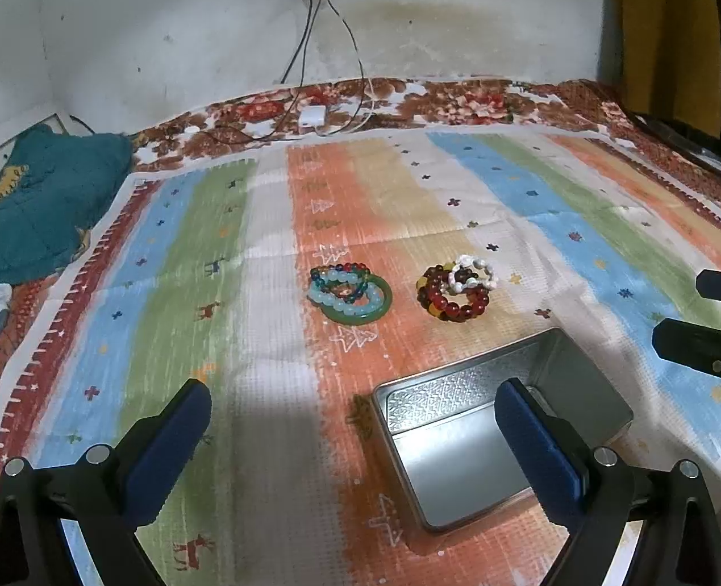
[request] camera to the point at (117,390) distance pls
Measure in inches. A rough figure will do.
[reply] 10 inches
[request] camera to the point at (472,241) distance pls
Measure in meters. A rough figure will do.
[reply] 0.42 meters
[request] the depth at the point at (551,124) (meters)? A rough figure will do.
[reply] 0.85 meters
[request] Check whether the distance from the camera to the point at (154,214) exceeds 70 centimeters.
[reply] No
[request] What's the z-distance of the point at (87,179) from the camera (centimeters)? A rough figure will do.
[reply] 57 centimeters
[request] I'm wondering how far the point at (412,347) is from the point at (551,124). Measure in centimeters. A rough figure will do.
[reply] 95 centimeters
